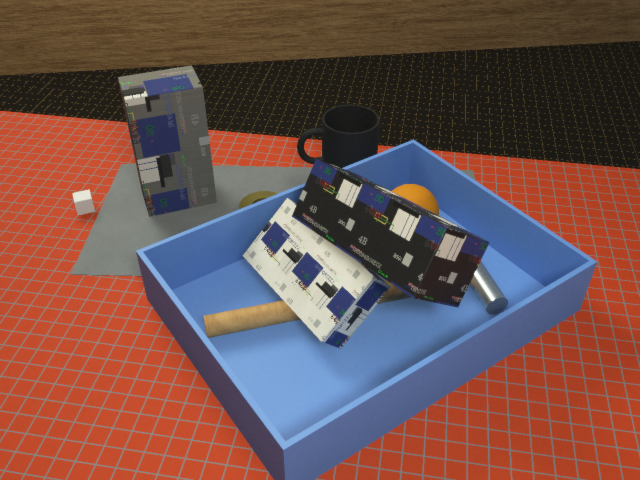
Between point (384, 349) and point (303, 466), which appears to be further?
point (384, 349)

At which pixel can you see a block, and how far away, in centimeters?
[83, 202], 89.5 centimeters

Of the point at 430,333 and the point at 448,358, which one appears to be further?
the point at 430,333

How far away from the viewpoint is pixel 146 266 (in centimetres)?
72.0

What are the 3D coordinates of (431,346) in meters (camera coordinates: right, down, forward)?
(0.120, 0.115, 0.726)

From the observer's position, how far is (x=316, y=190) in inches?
29.45

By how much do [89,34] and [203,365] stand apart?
2748mm

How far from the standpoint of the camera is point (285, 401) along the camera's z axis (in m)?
0.671

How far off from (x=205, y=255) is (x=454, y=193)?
1.078ft

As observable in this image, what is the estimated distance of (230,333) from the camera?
73.3cm

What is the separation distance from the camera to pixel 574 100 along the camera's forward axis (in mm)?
2931

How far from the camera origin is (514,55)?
3.272 metres

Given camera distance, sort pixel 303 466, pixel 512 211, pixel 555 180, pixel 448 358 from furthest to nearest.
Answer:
pixel 555 180
pixel 512 211
pixel 448 358
pixel 303 466

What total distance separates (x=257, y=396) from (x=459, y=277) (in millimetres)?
233

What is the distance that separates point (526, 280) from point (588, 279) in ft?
0.273

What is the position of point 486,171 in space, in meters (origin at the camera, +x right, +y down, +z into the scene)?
(0.244, -0.100, 0.986)

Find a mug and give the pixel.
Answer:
(344, 143)

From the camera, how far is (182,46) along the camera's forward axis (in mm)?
3126

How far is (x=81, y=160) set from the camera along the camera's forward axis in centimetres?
100.7
